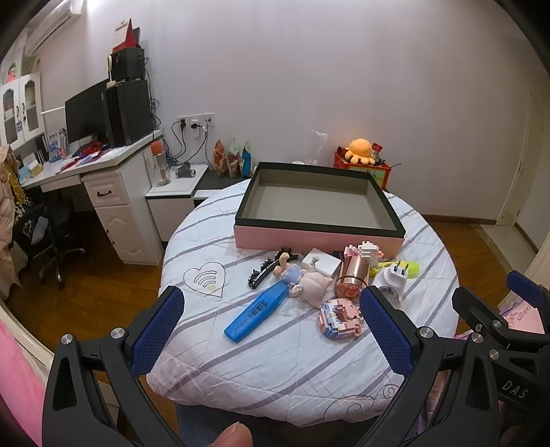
How wide is the blue highlighter, so I know how far to open the claw?
=> Close to 27 millimeters.
